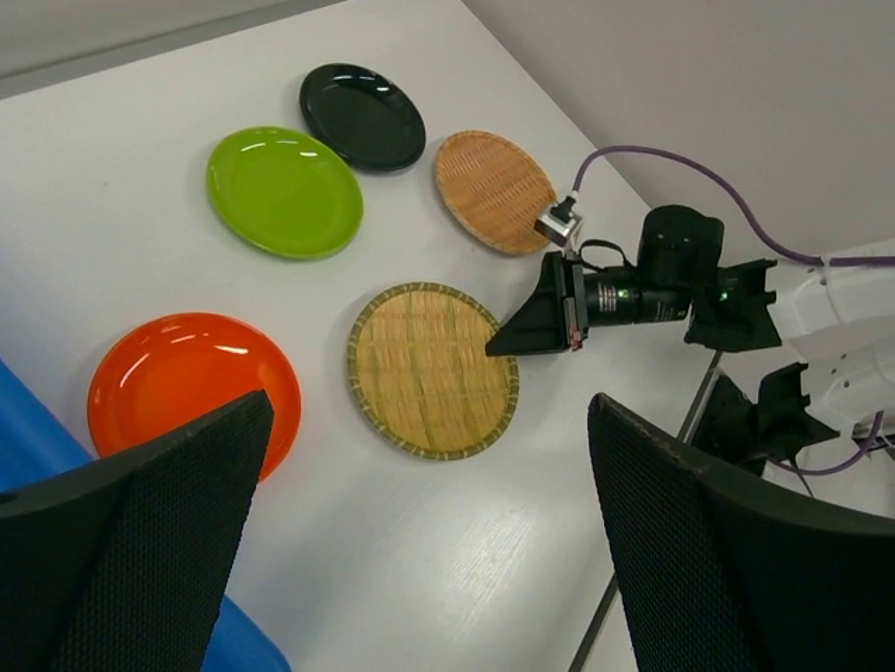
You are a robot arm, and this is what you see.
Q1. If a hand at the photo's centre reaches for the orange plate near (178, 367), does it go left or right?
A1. left

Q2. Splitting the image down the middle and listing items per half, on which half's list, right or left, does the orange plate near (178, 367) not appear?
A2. right

